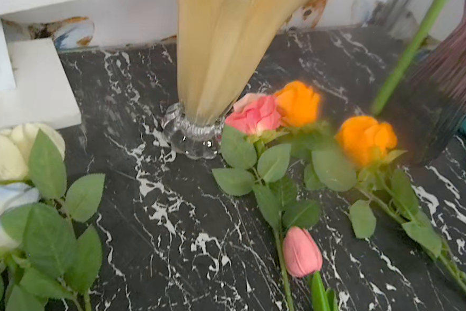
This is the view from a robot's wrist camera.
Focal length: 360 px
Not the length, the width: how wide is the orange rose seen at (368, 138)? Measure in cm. 6.2
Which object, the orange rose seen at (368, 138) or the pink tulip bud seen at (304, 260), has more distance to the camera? orange rose
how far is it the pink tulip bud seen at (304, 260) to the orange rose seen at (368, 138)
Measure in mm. 186
